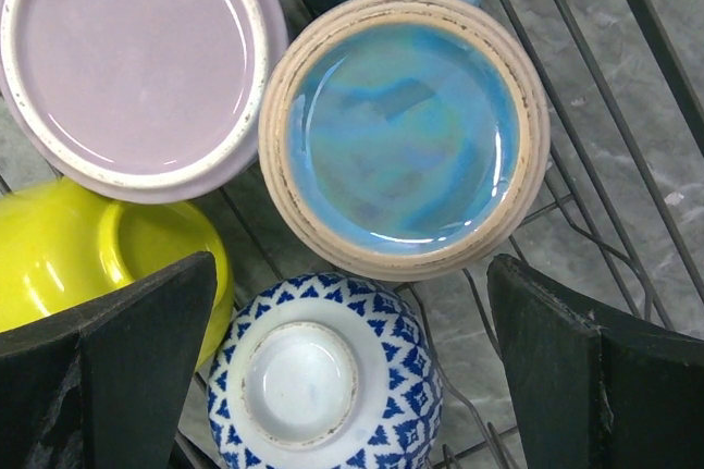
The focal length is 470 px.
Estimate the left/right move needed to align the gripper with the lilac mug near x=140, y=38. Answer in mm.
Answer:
left: 71
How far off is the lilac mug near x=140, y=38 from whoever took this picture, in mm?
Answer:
158
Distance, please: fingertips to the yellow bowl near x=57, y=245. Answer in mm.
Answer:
103
